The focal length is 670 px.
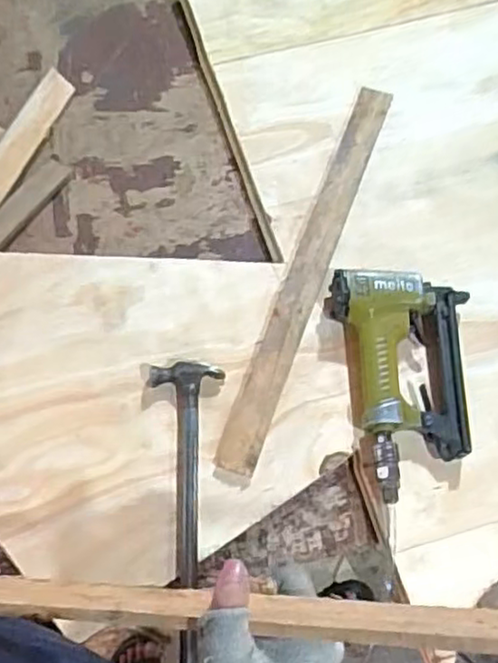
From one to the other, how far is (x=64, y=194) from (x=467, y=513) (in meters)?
0.565

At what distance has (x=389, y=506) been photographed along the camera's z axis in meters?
0.626

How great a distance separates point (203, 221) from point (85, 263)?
0.143m

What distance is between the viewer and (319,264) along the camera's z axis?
0.741 metres

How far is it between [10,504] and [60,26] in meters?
0.619

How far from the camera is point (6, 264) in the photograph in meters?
0.750

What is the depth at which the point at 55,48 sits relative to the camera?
2.965 feet

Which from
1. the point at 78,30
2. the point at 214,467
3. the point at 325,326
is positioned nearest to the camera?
the point at 214,467

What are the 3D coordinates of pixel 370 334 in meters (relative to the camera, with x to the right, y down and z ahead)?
(0.122, 0.009, 0.671)

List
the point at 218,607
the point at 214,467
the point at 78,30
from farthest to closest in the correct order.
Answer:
the point at 78,30 > the point at 214,467 > the point at 218,607

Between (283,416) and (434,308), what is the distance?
7.49 inches

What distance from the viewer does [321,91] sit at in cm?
84.3

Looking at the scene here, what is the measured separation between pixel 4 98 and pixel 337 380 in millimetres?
535

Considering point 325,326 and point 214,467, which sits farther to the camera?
point 325,326

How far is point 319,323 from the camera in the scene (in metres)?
0.720

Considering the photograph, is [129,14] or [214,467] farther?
[129,14]

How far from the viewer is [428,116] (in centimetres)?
82.9

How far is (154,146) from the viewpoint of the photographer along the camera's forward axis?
2.774ft

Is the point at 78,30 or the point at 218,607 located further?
the point at 78,30

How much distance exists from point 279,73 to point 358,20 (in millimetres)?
123

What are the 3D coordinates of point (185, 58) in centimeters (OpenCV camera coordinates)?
(-7.8, -32.7, 89.0)

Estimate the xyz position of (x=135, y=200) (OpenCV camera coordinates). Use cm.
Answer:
(-13.0, -14.3, 80.6)

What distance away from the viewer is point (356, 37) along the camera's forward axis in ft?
2.884
